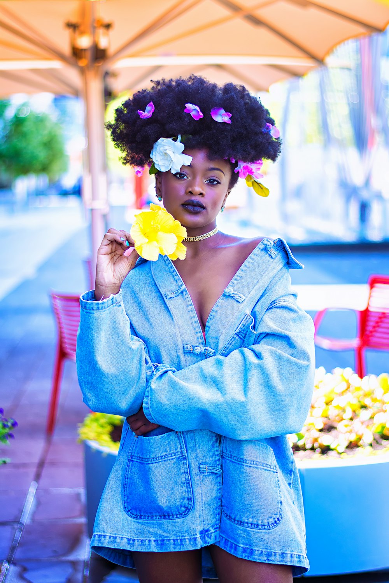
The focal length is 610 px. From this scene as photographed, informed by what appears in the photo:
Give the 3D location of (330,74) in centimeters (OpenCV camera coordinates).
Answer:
(316, -507, 1416)

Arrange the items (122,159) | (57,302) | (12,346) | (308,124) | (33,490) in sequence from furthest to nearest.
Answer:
1. (308,124)
2. (12,346)
3. (57,302)
4. (33,490)
5. (122,159)

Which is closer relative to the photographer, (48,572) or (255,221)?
(48,572)

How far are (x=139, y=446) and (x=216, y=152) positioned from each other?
2.61 ft

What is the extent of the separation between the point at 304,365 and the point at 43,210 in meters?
35.3

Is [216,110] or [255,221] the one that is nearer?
[216,110]

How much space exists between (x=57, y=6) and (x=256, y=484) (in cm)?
424

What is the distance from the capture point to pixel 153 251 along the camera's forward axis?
1.50 metres

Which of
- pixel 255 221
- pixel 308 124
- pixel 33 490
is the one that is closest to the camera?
pixel 33 490

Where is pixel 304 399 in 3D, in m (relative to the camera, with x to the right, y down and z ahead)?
(0.28, 0.27, 1.53)

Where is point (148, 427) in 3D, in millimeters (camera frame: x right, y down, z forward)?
(-118, 345, 1537)

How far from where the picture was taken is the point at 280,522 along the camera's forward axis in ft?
4.86

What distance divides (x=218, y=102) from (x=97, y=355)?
2.42 feet

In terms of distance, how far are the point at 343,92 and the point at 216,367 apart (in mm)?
14119

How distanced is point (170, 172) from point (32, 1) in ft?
11.7

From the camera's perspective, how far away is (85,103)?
15.0 feet

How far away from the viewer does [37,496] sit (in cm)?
322

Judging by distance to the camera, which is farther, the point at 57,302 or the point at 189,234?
the point at 57,302

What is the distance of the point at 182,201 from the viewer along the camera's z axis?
1609 mm

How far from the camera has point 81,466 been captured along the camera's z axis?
3623 millimetres

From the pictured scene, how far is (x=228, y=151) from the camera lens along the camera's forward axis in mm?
1603

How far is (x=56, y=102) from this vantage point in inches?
1866

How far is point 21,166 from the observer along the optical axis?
36.9 m
